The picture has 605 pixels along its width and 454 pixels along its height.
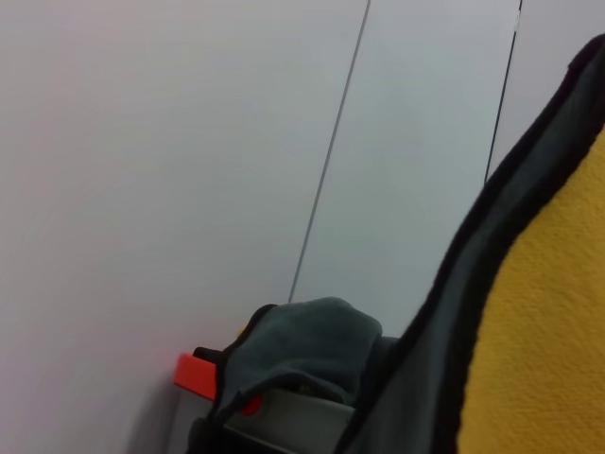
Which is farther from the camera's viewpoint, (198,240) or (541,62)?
(541,62)

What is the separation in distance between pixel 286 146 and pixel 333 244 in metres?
0.122

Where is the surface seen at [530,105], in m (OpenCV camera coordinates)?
(0.364, -0.193, 0.901)

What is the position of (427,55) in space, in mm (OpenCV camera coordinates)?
(165, -219, 727)

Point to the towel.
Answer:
[544,331]

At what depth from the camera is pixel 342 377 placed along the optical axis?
1.193 ft

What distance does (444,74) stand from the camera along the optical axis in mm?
760

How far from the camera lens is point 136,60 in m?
0.431

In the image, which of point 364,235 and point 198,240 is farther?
point 364,235

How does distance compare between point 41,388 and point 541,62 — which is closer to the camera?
point 41,388

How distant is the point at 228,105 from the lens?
0.493 metres

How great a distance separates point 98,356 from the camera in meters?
0.416

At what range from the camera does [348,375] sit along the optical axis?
0.365m

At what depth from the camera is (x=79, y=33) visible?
1.313ft

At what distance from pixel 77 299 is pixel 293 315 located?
15.1 centimetres

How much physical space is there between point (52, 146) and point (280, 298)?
24.5 cm

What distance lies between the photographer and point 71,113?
39.7 centimetres

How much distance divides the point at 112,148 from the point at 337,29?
0.289 metres
